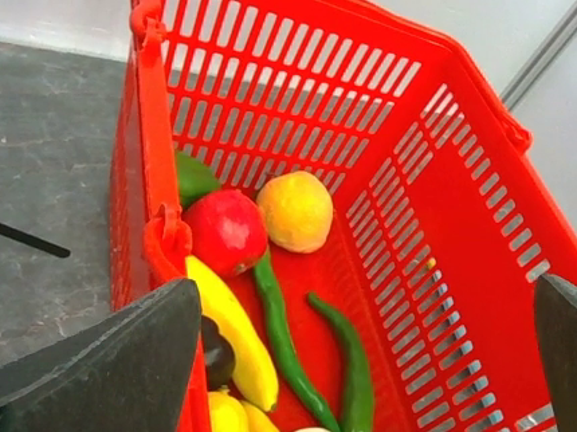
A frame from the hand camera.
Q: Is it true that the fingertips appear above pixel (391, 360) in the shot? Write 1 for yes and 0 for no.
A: 1.
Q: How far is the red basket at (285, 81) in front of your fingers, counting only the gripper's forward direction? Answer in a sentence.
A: The approach-axis offset between the TCP and the red basket is 14.0 inches.
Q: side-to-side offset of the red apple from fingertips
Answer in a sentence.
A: Lining my fingers up with the red apple takes a sideways move of 4.9 inches to the left.
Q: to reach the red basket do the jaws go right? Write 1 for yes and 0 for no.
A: 0
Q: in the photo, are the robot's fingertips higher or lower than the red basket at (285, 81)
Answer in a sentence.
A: In the photo, the robot's fingertips appear lower than the red basket at (285, 81).
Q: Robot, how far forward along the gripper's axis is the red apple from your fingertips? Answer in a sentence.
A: Moving straight along its axis, the tool tip reaches the level of the red apple after 9.1 inches.
